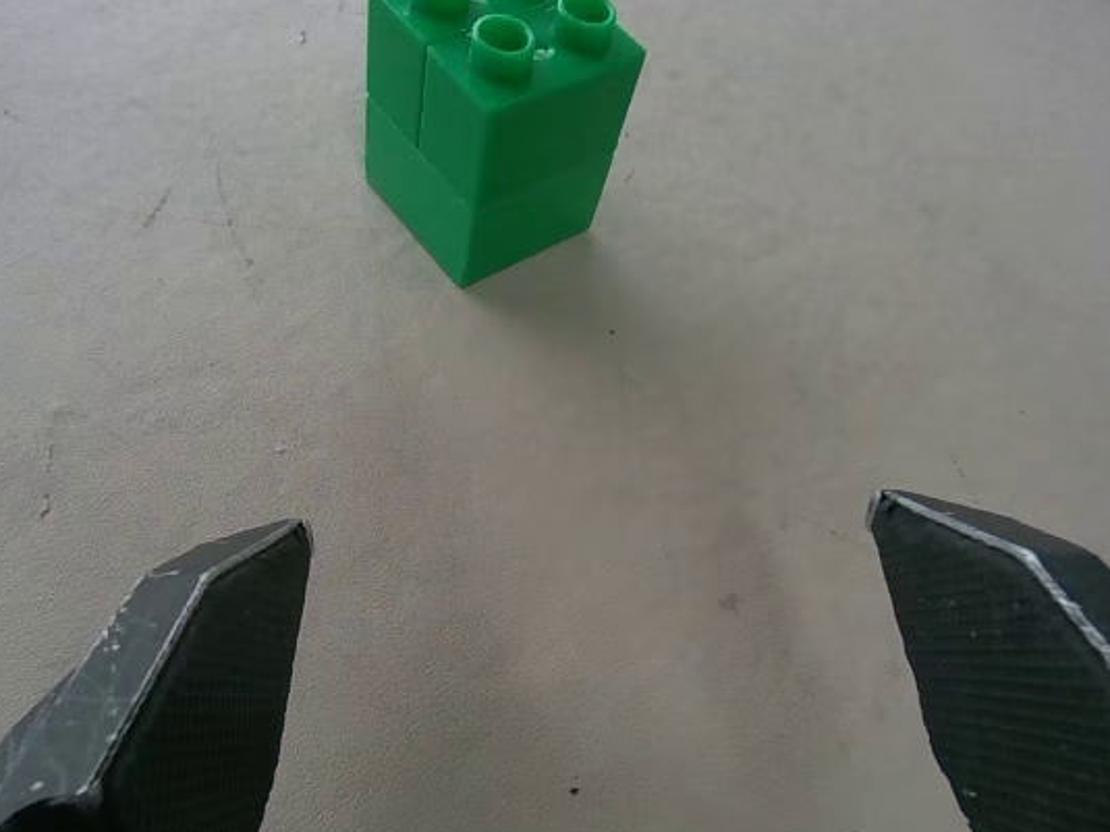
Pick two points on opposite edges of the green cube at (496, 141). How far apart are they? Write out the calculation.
Real size ≈ 4.8 cm
Edge pixels: (364, 141), (617, 141)
Apparent size = 617 - 364 = 253 px
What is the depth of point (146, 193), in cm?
15.8
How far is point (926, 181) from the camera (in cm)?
21.2
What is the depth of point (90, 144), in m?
0.161
